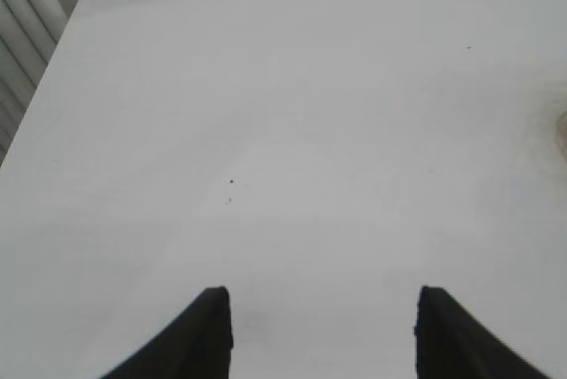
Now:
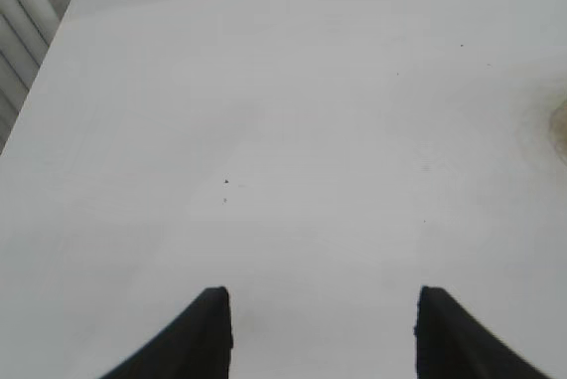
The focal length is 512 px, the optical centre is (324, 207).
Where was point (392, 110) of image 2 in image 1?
[398, 112]
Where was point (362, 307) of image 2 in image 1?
[365, 310]
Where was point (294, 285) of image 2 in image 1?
[297, 287]
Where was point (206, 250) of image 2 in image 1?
[209, 250]
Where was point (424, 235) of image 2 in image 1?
[428, 238]
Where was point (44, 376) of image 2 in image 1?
[46, 374]
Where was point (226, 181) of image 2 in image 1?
[231, 181]
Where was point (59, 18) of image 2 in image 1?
[67, 15]
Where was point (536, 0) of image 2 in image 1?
[545, 2]
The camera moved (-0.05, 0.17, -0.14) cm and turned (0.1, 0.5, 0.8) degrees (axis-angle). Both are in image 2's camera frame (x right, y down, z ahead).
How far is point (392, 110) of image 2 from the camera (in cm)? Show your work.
Same point in image 1: (398, 112)
Lens distortion: small
Without the rotation = (398, 112) rotated by (-0.1, -0.5, -0.8) degrees = (392, 112)
Parallax in y = 112 - 110 = 2 px, too small to triangulate
Estimated depth ≈ 48.1 cm
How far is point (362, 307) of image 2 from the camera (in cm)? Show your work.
Same point in image 1: (365, 310)
Lens distortion: small
Without the rotation = (365, 310) rotated by (-0.1, -0.5, -0.8) degrees = (362, 310)
Parallax in y = 310 - 307 = 3 px, too small to triangulate
Estimated depth ≈ 36.3 cm
